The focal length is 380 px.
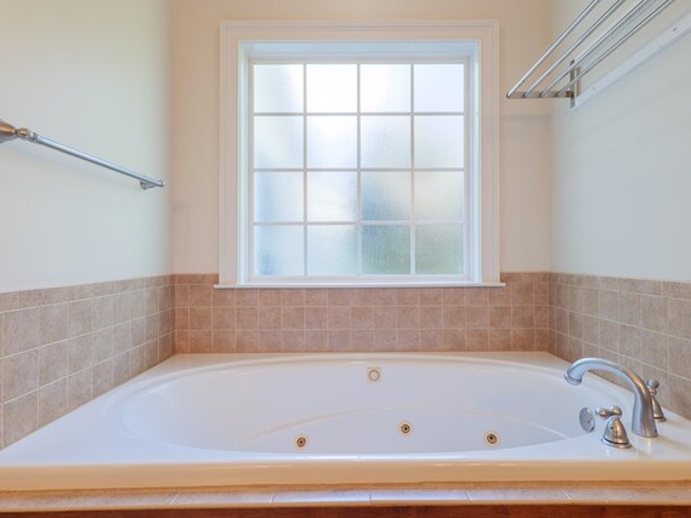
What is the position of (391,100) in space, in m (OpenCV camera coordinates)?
(0.25, -0.87, 2.08)

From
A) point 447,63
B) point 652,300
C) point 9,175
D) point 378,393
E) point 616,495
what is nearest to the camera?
point 616,495

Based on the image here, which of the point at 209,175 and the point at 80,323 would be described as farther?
the point at 209,175

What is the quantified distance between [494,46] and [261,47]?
1.18 metres

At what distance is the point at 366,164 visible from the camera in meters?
2.07

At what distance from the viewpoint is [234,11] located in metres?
1.92

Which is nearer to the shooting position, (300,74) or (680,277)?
(680,277)

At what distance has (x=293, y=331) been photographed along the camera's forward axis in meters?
1.88

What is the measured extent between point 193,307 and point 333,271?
2.37 ft

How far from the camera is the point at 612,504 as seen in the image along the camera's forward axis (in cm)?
75

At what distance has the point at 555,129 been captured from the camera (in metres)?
1.82

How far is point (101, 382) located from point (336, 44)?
181cm

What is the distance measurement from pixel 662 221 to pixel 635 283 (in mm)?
228

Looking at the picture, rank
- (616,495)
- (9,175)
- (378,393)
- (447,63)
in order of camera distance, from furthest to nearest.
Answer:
(447,63)
(378,393)
(9,175)
(616,495)

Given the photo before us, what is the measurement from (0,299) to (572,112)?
2101 mm

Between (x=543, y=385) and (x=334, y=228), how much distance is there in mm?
1220

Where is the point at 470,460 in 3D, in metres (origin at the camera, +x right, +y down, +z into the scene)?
(0.27, 0.44, 0.83)

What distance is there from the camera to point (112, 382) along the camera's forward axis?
4.58ft

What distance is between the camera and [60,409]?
3.75ft

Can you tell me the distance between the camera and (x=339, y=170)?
6.78 feet

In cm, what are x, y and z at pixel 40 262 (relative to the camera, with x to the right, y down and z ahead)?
(-84, 1, 108)

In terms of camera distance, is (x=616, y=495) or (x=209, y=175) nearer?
(x=616, y=495)

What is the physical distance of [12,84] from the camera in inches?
39.1
